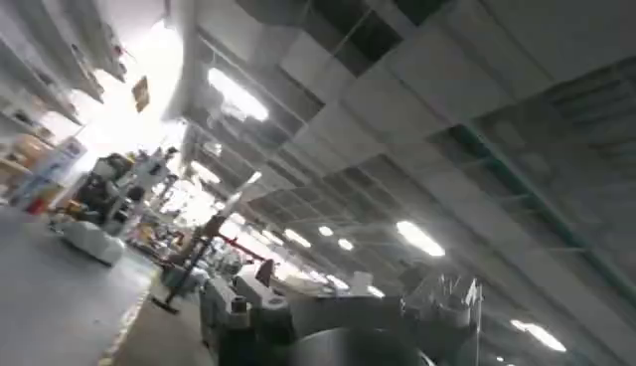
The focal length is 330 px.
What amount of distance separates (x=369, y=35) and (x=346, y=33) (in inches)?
14.39

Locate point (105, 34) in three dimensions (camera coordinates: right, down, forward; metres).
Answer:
(-1.774, -1.270, 2.670)

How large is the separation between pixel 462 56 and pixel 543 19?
69.2cm

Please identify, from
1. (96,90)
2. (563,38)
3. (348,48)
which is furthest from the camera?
(348,48)

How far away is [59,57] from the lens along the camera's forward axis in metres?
2.700

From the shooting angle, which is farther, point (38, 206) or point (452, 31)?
point (38, 206)

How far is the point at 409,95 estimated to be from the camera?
3.769 m

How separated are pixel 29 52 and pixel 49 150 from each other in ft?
4.617

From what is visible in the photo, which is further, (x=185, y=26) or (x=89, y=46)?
(x=185, y=26)

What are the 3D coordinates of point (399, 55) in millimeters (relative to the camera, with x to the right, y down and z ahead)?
(806, -1385, 3391)

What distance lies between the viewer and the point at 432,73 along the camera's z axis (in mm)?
3327

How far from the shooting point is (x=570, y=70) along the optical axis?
2.513m

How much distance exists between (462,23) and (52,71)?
140.10 inches

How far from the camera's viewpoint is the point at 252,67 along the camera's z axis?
5734mm

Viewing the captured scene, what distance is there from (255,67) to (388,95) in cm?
281.0

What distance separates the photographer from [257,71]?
5.776 m

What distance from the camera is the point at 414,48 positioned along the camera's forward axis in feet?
10.558

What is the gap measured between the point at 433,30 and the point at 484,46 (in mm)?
467

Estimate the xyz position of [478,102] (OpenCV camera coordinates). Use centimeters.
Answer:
(156.2, -86.2, 326.7)

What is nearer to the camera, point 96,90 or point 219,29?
point 96,90

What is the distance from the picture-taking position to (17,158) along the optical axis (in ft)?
10.501

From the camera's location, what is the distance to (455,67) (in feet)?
10.215

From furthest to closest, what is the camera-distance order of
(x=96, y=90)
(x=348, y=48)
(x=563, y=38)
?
(x=348, y=48) → (x=96, y=90) → (x=563, y=38)
